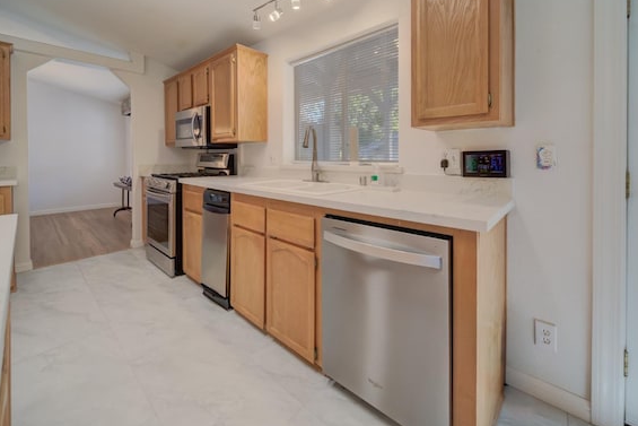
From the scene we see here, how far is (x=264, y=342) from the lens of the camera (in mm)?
2125

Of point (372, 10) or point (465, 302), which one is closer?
point (465, 302)

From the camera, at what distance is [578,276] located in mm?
1509

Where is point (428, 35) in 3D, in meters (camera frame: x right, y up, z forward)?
(0.51, 0.83, 1.59)

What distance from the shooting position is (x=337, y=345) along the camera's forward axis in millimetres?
1651

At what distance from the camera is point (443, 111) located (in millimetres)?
1578

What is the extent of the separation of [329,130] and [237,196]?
37.0 inches

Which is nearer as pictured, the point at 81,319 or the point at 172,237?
the point at 81,319

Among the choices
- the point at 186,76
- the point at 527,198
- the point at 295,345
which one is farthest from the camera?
the point at 186,76

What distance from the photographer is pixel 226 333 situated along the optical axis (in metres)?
2.23

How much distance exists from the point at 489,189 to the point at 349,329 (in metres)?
1.00

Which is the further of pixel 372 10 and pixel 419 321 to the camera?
pixel 372 10

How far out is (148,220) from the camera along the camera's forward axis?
372 cm

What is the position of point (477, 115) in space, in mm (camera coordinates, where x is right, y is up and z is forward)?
(700, 431, 1501)

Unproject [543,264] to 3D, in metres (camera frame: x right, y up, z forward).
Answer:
(1.05, -0.24, 1.60)

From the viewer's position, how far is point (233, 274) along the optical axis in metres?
2.45

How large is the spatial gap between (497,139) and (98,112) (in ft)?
27.8

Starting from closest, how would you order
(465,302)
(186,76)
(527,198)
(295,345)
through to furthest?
(465,302), (527,198), (295,345), (186,76)

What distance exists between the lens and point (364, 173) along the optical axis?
2377 millimetres

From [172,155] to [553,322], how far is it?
4.45m

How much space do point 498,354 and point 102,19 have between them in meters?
4.35

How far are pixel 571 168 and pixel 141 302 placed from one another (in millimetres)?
2949

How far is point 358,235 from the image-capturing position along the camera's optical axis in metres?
1.48
